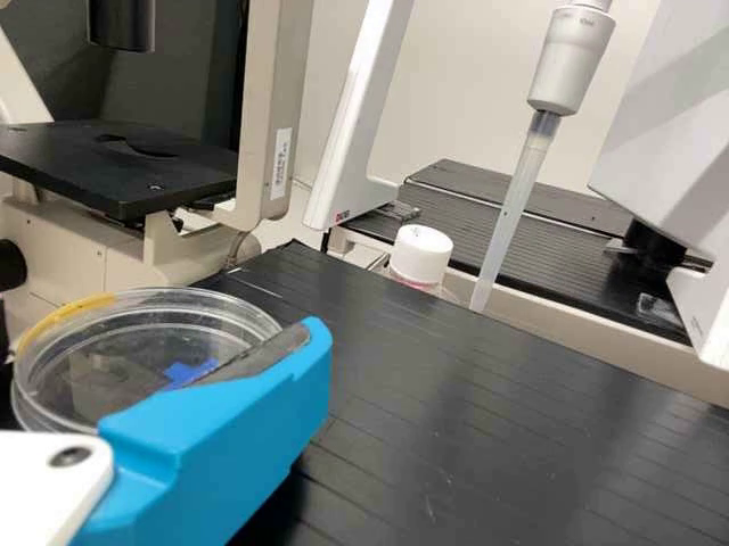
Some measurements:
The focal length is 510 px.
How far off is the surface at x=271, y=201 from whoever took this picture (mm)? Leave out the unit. 365
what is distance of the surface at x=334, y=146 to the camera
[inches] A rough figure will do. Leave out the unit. 15
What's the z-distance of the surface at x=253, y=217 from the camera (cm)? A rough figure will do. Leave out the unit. 36
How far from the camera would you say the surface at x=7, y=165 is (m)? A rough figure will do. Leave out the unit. 0.35
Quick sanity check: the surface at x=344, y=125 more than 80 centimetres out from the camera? no
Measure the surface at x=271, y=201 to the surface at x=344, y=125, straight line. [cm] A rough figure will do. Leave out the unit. 8
